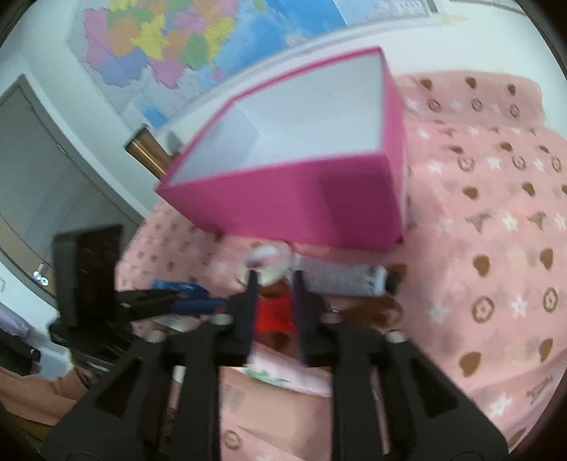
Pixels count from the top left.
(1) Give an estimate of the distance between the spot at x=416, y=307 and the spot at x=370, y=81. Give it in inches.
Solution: roughly 11.5 inches
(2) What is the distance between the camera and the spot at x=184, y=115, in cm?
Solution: roughly 49.8 centimeters
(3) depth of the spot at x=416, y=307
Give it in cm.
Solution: roughly 12.6 centimeters
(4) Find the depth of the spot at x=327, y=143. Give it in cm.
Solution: roughly 30.0 centimeters
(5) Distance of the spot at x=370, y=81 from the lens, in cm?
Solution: roughly 24.3 centimeters
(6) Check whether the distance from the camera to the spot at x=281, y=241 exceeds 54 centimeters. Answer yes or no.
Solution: no
